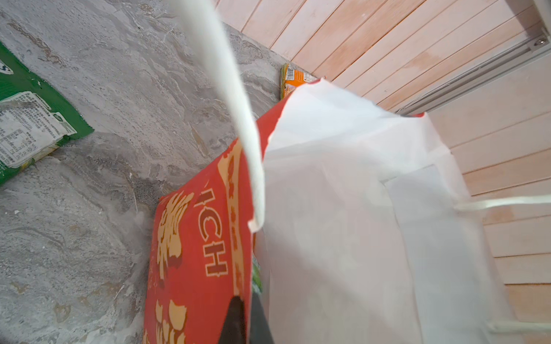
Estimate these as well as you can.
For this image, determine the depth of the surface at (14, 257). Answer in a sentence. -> The surface at (14, 257) is at a depth of 20.4 cm.
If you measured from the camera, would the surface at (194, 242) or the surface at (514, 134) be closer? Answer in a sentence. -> Of the two, the surface at (194, 242) and the surface at (514, 134), the one nearest the camera is the surface at (194, 242).
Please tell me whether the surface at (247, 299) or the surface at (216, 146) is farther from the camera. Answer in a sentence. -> Between the surface at (247, 299) and the surface at (216, 146), the more distant from the lens is the surface at (216, 146).
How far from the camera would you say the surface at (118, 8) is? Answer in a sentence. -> Judging by eye, the surface at (118, 8) is 35.5 cm from the camera.
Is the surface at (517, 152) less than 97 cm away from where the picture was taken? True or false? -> true
